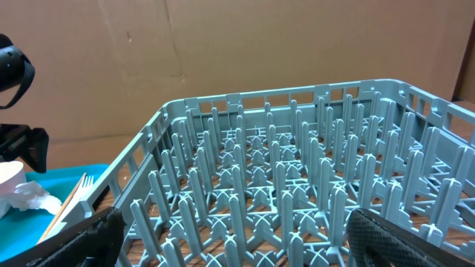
> If an object sitting exactly at the photo's centre swapped places with the thin wooden stick at <75, 189>, which way would the thin wooden stick at <75, 189> move, right or left?
right
> If the gripper closed right now aiming at the thin wooden stick at <75, 189>, on which side of the thin wooden stick at <75, 189>, from the camera's view, would the gripper close, right or left?
right
